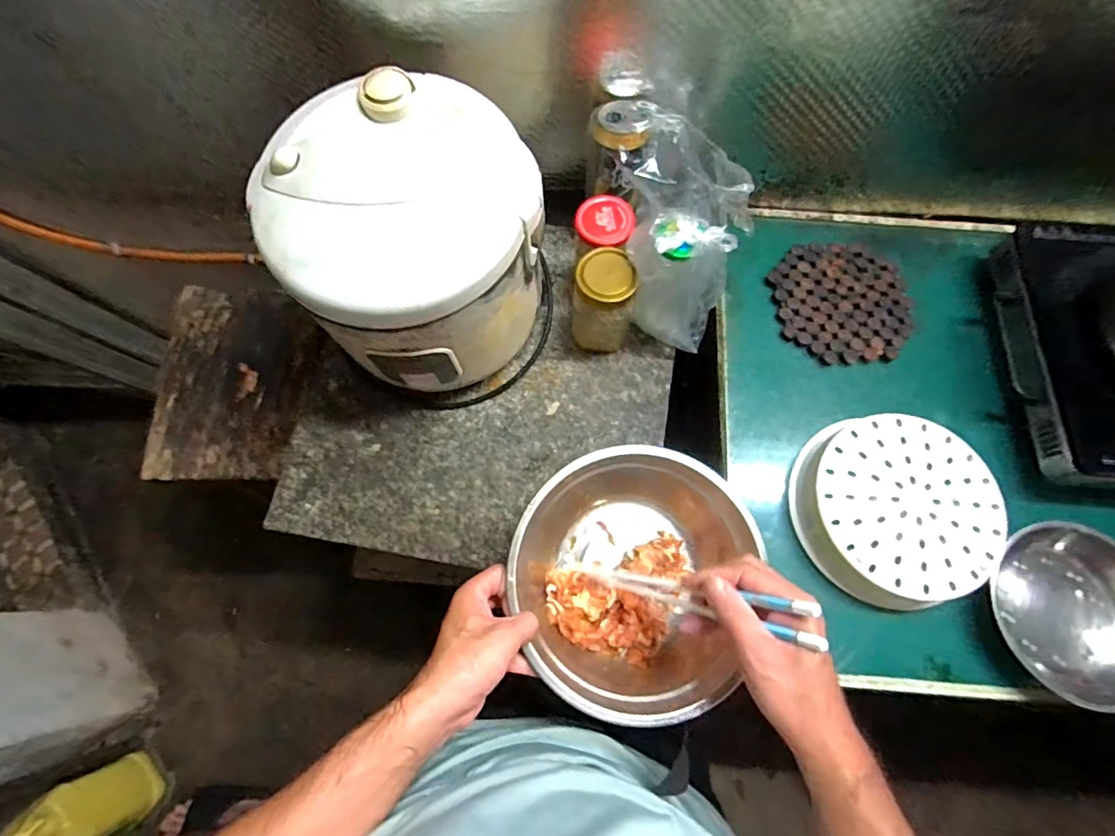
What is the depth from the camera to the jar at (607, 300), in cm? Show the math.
Edges: (608, 246), (598, 352)
True size across the line of sight ≈ 12.4 cm
Size in pixels = √((608 − 598)² + (352 − 246)²) = 106 px
Focal length ≈ 510 px
Depth = focal length × true size / size in pixels = 510 × 12.4 / 106 = 59.7 cm
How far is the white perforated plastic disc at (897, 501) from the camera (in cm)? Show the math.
Edges: (788, 512), (1006, 512)
True size across the line of sight ≈ 23.1 cm
Size in pixels = 1006 − 788 = 218 px
Depth = focal length × true size / size in pixels = 510 × 23.1 / 218 = 54.0 cm
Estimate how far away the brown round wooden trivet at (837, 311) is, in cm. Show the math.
Edges: (771, 300), (910, 300)
True size across the line of sight ≈ 17.7 cm
Size in pixels = 910 − 771 = 139 px
Depth = focal length × true size / size in pixels = 510 × 17.7 / 139 = 64.9 cm
